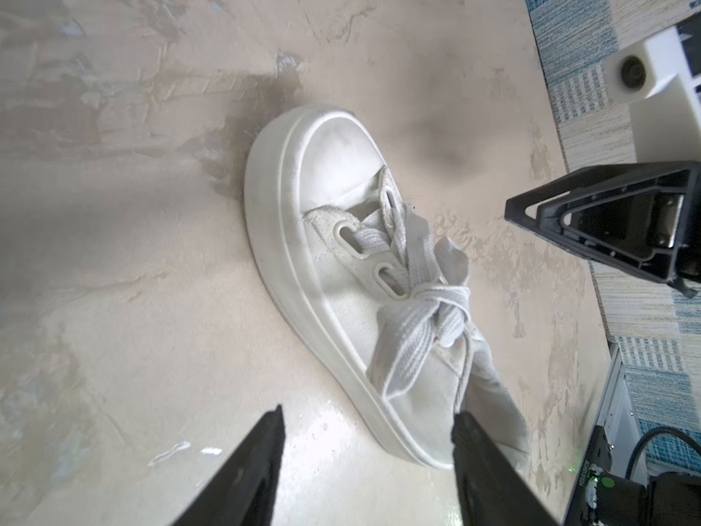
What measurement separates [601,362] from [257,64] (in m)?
0.699

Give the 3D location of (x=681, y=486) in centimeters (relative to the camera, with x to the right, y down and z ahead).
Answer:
(40.6, 25.6, 37.3)

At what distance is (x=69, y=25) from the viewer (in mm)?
149

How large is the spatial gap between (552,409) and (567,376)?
0.071 metres

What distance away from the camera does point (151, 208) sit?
163 mm

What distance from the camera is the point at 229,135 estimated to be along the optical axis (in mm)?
189

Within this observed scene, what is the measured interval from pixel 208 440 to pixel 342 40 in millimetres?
273

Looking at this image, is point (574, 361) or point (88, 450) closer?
point (88, 450)

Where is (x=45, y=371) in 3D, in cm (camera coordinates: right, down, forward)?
(-12.5, 4.1, 13.8)

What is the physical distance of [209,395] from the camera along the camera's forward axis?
0.568ft

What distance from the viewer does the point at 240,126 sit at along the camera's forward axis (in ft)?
0.634

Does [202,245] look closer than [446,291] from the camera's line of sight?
No

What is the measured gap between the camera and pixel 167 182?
168mm

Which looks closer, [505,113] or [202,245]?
[202,245]

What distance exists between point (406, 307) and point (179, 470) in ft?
0.439

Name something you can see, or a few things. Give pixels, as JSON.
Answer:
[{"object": "laces", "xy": [427, 308]}]

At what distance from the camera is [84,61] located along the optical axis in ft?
0.496

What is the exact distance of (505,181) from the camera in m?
0.395
